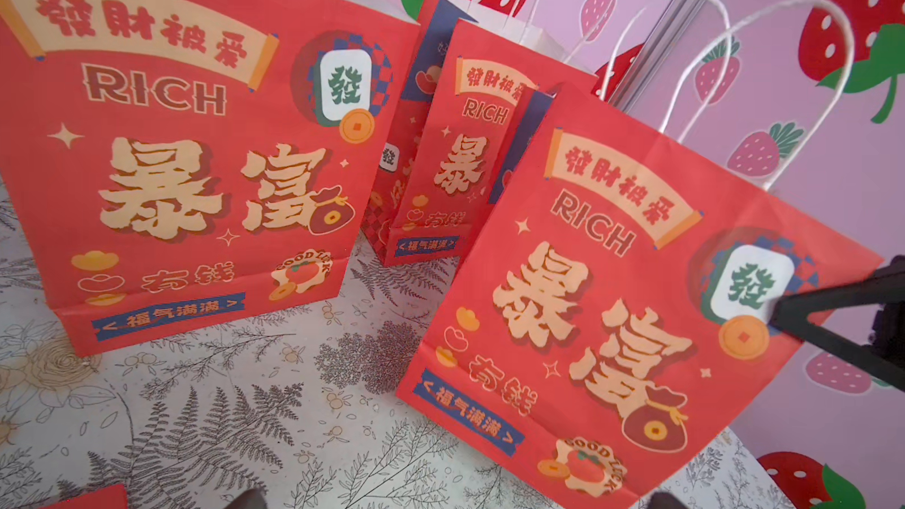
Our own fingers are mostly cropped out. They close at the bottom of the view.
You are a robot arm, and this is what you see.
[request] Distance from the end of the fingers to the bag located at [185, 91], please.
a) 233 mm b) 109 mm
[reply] a
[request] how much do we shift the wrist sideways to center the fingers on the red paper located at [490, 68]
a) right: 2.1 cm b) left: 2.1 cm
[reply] a
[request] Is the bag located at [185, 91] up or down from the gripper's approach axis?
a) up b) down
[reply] a
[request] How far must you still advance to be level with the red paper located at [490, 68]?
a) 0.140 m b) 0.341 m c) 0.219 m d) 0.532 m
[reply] b
